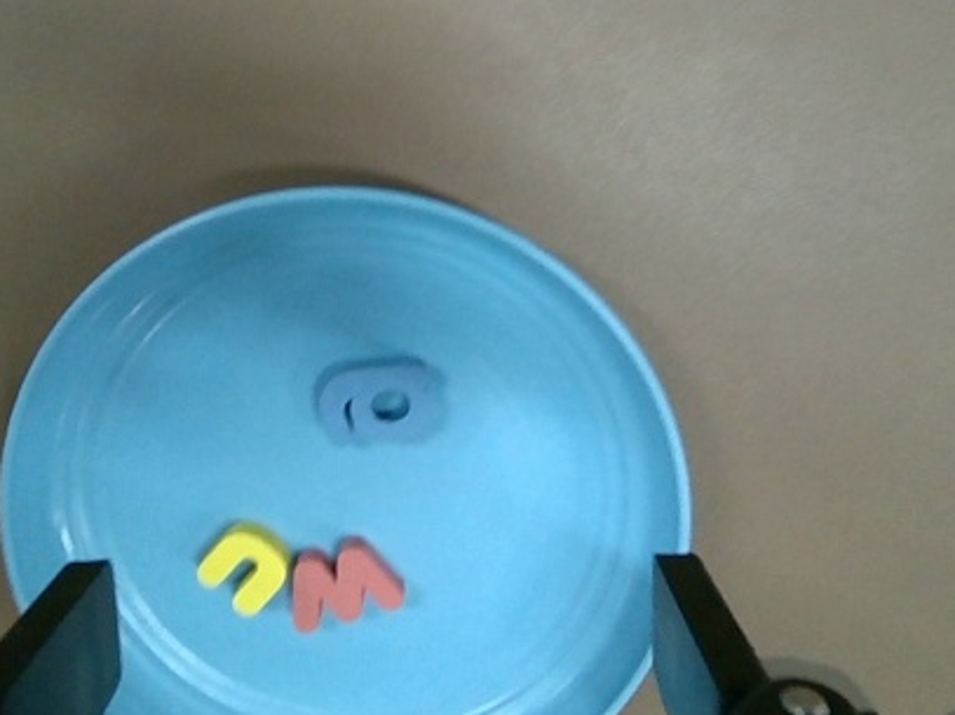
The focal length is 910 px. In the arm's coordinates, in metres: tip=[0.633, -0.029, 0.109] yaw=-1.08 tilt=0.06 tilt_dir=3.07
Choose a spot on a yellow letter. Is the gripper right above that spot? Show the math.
Yellow letter: pixel (249, 554)
Going straight down, the gripper lands at: (417, 385)
Error right in the image ≈ -0.052 m
Error up in the image ≈ -0.053 m
Image right, in the arm's axes = (cos(yaw), sin(yaw)) = (cos(-1.08), sin(-1.08)) = (0.471, -0.882)
Image up, in the arm's axes = (-sin(yaw), cos(yaw)) = (0.882, 0.471)
Move = error right × image right + error up × image up = -0.052 × (0.471, -0.882) + (-0.053) × (0.882, 0.471) = (-0.071, 0.021) m
Target = tip + move = (0.633, -0.029) + (-0.071, 0.021) = (0.562, -0.008) m
Length of the move = √((-0.071)² + 0.021²) = 0.074 m
Lined up (within 0.02 m)? 0.074 ≥ 0.02, so no
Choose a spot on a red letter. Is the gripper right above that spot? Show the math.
Red letter: pixel (341, 584)
Going straight down, the gripper lands at: (417, 385)
Error right in the image ≈ -0.025 m
Error up in the image ≈ -0.063 m
Image right, in the arm's axes = (cos(yaw), sin(yaw)) = (cos(-1.08), sin(-1.08)) = (0.471, -0.882)
Image up, in the arm's axes = (-sin(yaw), cos(yaw)) = (0.882, 0.471)
Move = error right × image right + error up × image up = -0.025 × (0.471, -0.882) + (-0.063) × (0.882, 0.471) = (-0.067, -0.008) m
Target = tip + move = (0.633, -0.029) + (-0.067, -0.008) = (0.566, -0.037) m
Length of the move = √((-0.067)² + (-0.008)²) = 0.067 m
Lined up (within 0.02 m)? 0.067 ≥ 0.02, so no
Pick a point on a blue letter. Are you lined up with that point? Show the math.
Blue letter: pixel (383, 404)
Going straight down, the gripper lands at: (417, 385)
Error right in the image ≈ -0.010 m
Error up in the image ≈ -0.007 m
Image right, in the arm's axes = (cos(yaw), sin(yaw)) = (cos(-1.08), sin(-1.08)) = (0.471, -0.882)
Image up, in the arm's axes = (-sin(yaw), cos(yaw)) = (0.882, 0.471)
Move = error right × image right + error up × image up = -0.010 × (0.471, -0.882) + (-0.007) × (0.882, 0.471) = (-0.011, 0.006) m
Target = tip + move = (0.633, -0.029) + (-0.011, 0.006) = (0.622, -0.023) m
Length of the move = √((-0.011)² + 0.006²) = 0.013 m
Lined up (within 0.02 m)? 0.013 < 0.02, so yes
